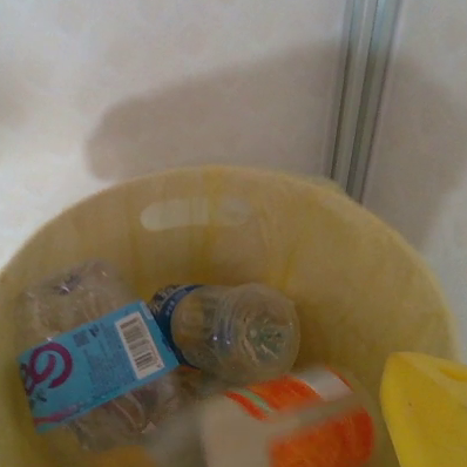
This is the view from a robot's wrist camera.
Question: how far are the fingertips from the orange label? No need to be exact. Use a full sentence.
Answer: The separation between the fingertips and the orange label measures 0.18m.

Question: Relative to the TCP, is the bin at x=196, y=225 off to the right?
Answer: yes

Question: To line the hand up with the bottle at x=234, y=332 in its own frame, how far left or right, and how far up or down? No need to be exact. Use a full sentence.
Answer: To line the gripper up with the bottle at x=234, y=332 in its own frame, it should move 0.04m to the right and 0.14m down.

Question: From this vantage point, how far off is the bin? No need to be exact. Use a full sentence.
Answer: Looking through the camera, the bin is about 0.38m away.

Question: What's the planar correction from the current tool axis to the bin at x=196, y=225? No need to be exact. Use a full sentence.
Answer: The in-plane displacement from the gripper axis to the bin at x=196, y=225 amounts to 0.01m to the right and 0.11m down.

